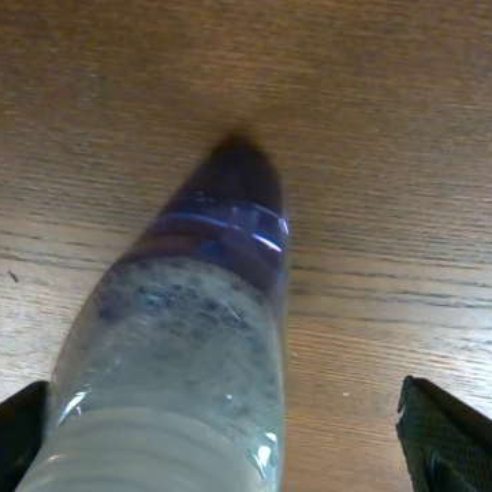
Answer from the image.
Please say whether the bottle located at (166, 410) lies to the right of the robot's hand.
No
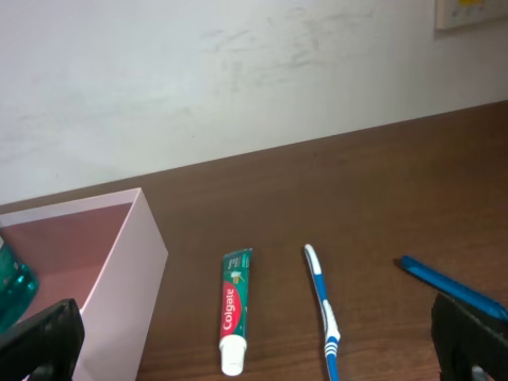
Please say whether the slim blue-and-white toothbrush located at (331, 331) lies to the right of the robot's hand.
Yes
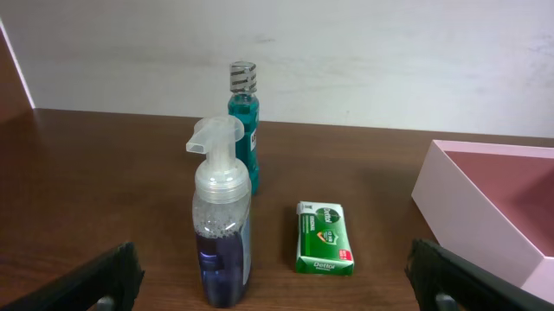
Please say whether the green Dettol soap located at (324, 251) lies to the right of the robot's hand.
Yes
